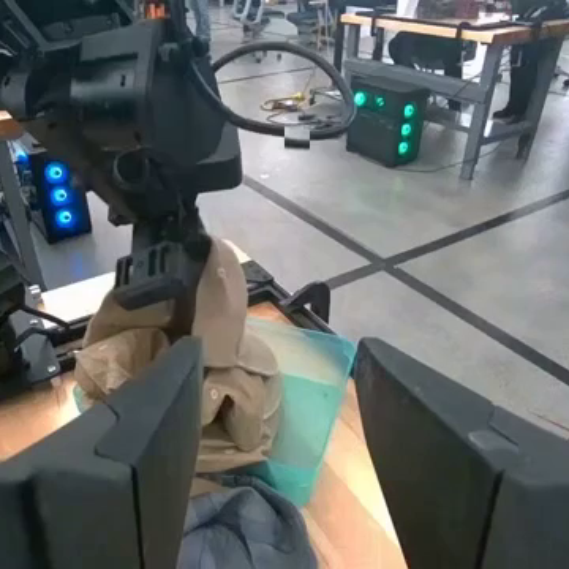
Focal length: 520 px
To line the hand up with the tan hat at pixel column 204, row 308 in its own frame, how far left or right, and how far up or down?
left 3.4 cm; down 10.6 cm
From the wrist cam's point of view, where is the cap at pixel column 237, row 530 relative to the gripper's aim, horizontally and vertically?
left 0.7 cm; down 29.0 cm
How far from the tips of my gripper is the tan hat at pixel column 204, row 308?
29.6 cm
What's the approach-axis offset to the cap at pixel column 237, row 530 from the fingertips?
23.4 cm
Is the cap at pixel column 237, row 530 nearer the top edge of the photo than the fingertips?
no
